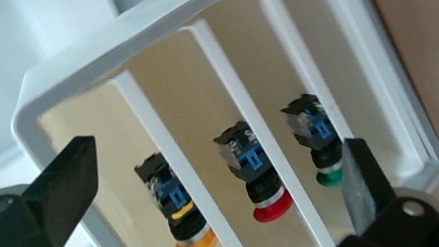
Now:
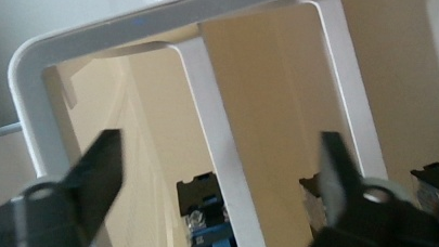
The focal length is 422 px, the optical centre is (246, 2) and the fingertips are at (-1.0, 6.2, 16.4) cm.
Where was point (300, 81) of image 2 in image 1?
[196, 76]
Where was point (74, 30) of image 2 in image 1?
[45, 91]
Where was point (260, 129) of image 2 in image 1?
[179, 115]
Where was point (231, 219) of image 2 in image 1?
[176, 173]
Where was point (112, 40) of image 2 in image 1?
[72, 90]
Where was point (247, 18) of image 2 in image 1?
[150, 48]
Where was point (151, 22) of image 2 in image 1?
[93, 71]
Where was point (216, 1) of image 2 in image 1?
[130, 46]
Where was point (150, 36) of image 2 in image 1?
[94, 79]
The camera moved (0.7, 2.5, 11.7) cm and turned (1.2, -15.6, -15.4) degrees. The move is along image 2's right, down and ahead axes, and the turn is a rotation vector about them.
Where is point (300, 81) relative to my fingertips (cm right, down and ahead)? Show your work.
Same point in image 1: (196, 76)
Lens distortion: small
With the camera's turn undone = (196, 76) rotated by (-1.2, 15.6, 15.4) degrees = (291, 84)
Disparity in x = 291 − 300 = -9 px, too small to triangulate
Estimated depth ≈ 22.6 cm
Right of the camera = (x − centre x) × depth ÷ focal length = (300 − 246) × 22.6 ÷ 422 = 2.9 cm
Down from the camera = (y − centre y) × depth ÷ focal length = (81 − 2) × 22.6 ÷ 422 = 4.2 cm
From the fingertips = (right, down, depth) − fingertips = (2.9, 4.2, 22.6) − (-1.0, 6.2, 16.4) = (3.9, -2.0, 6.2) cm
Between the fingers? no
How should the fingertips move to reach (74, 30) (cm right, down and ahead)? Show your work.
Same point in image 1: (45, 91)
Lens distortion: small
With the camera's turn undone = (45, 91) rotated by (-1.2, 15.6, 15.4) degrees = (155, 55)
Disparity in x = 155 − 74 = 81 px
Pixels from centre = 155 − 246 = -91 px
Depth = (focal length × move right − pixels from centre × move ahead) ÷ disparity = (422 × 0.7 − (-91) × 11.7) ÷ 81 = (295.4 − (-1064.7)) ÷ 81 = 1360.1 ÷ 81 = 16.8 cm
Right of the camera = (x − centre x) × depth ÷ focal length = (74 − 246) × 16.8 ÷ 422 = -6.8 cm
Down from the camera = (y − centre y) × depth ÷ focal length = (30 − 2) × 16.8 ÷ 422 = 1.1 cm
From the fingertips = (right, down, depth) − fingertips = (-6.8, 1.1, 16.8) − (-1.0, 6.2, 16.4) = (-5.8, -5.1, 0.4) cm
Between the fingers? no
